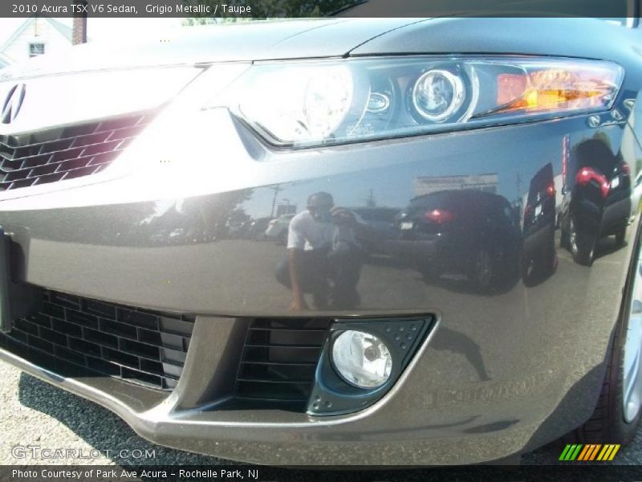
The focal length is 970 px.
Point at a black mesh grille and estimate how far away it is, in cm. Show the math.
Pixel: (280, 360)
Endpoints: (248, 400), (313, 319)
Apparent size = √((313 − 248)² + (400 − 319)²) = 104 px
Physical size ≈ 14.7 cm
Distance = focal length × physical size / apparent size = 970 × 14.7 / 104 = 137.1 cm
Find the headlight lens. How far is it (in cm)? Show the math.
Pixel: (412, 95)
Endpoints: (210, 104), (621, 82)
Apparent size = √((621 − 210)² + (104 − 82)²) = 412 px
Physical size ≈ 56.1 cm
Distance = focal length × physical size / apparent size = 970 × 56.1 / 412 = 132.1 cm
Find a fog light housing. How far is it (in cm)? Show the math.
Pixel: (361, 359)
Endpoints: (335, 339), (388, 378)
Apparent size = √((388 − 335)² + (378 − 339)²) = 66 px
Physical size ≈ 9.1 cm
Distance = focal length × physical size / apparent size = 970 × 9.1 / 66 = 133.7 cm
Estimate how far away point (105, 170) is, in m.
1.393
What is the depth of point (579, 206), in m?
1.283
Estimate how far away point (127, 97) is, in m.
1.430
